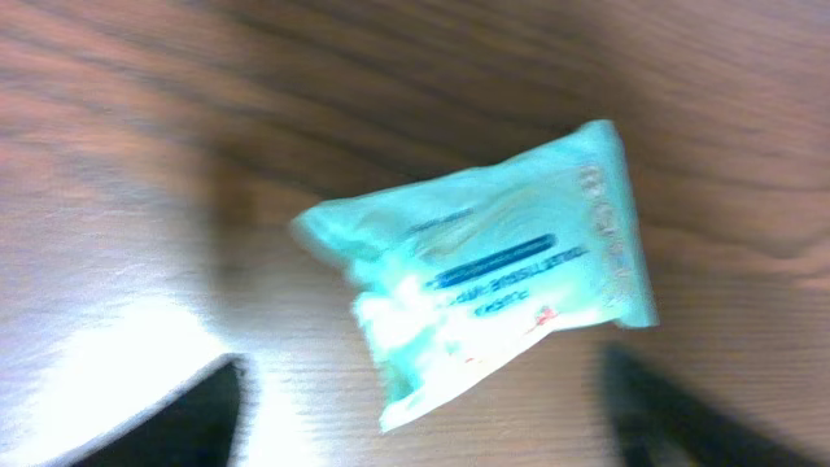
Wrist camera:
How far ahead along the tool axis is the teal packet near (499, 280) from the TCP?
5.5 centimeters along the approach axis.
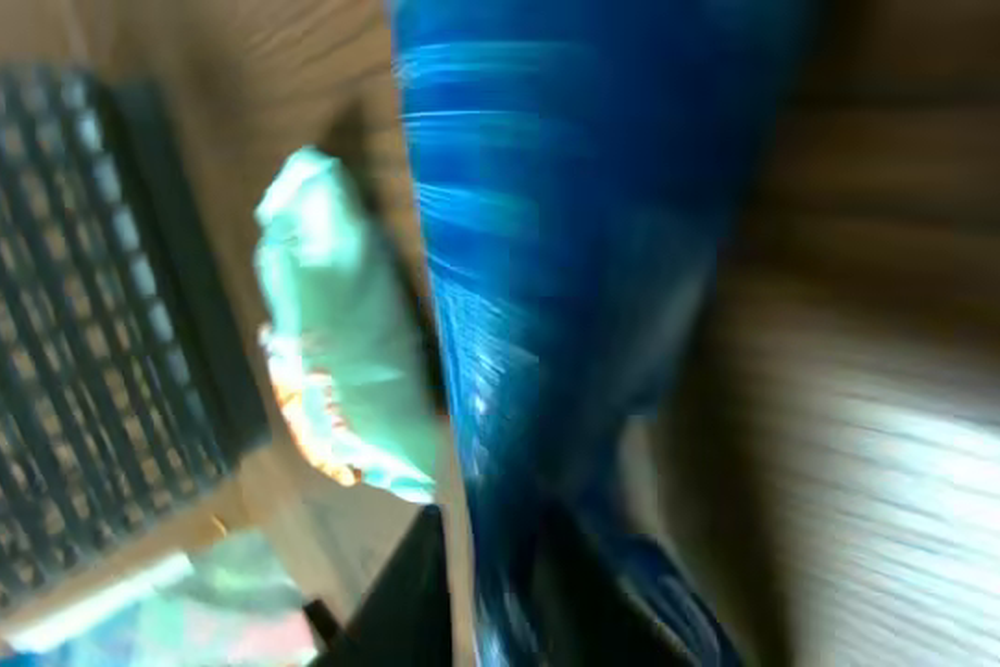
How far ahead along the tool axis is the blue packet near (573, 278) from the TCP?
0.7 centimeters along the approach axis.
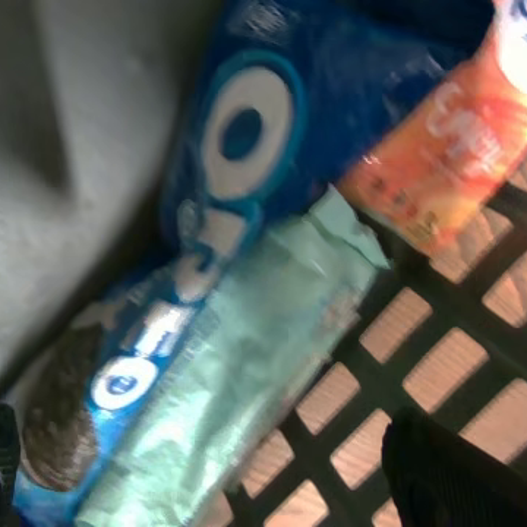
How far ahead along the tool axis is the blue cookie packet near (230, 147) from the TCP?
4.1 centimeters along the approach axis.
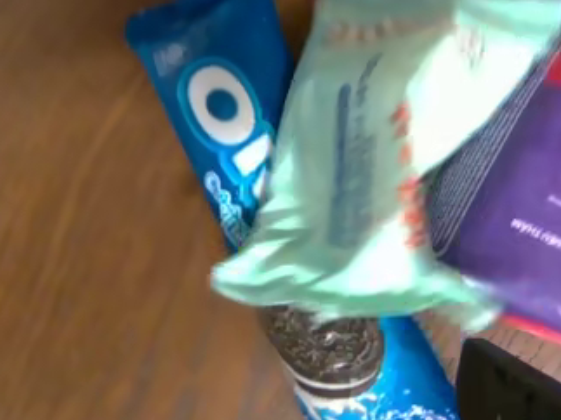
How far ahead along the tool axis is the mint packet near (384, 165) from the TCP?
8.2 centimeters along the approach axis.
